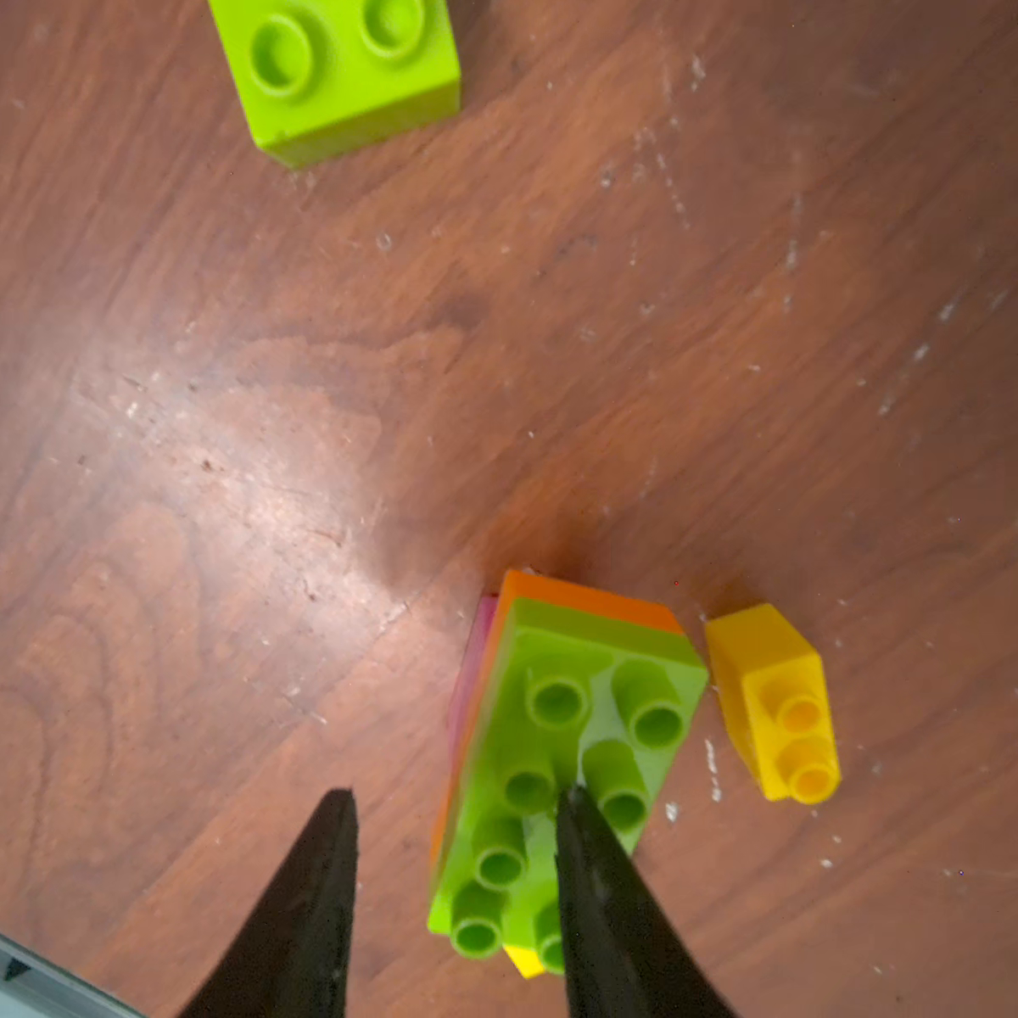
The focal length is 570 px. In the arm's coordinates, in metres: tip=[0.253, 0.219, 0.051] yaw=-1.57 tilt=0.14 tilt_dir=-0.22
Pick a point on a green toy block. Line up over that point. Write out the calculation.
Green toy block: pixel (573, 704)
Going straight down, the gripper lands at: (464, 810)
Error right in the image ≈ 0.017 m
Error up in the image ≈ 0.019 m
Image right, in the arm's axes = (cos(yaw), sin(yaw)) = (cos(-1.57), sin(-1.57)) = (0.001, -1.000)
Image up, in the arm's axes = (-sin(yaw), cos(yaw)) = (1.000, 0.001)
Move = error right · image right + error up · image up = 0.017 · (0.001, -1.000) + 0.019 · (1.000, 0.001) = (0.019, -0.017) m
Goal = tip + move = (0.253, 0.219) + (0.019, -0.017) = (0.272, 0.202) m
Distance to move = √(0.019² + (-0.017)²) = 0.025 m
Lined up to begin with (within 0.02 m)? 0.025 ≥ 0.02, so no
